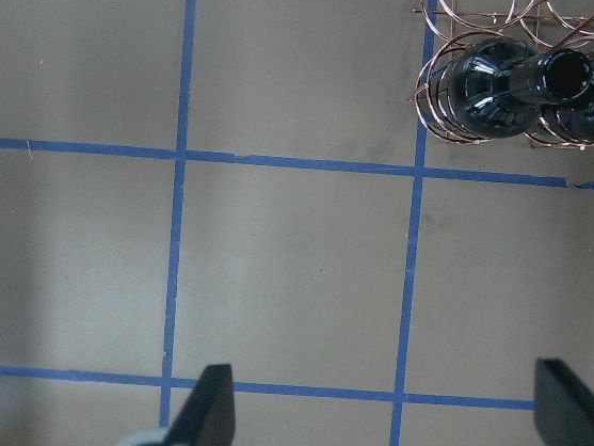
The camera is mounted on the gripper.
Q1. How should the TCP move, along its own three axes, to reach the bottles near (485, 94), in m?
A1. right by 0.082, up by 0.106, forward by 0.180

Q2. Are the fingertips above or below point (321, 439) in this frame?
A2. Above

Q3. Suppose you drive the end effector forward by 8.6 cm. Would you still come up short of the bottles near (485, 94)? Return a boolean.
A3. True

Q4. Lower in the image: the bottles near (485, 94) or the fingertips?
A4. The fingertips

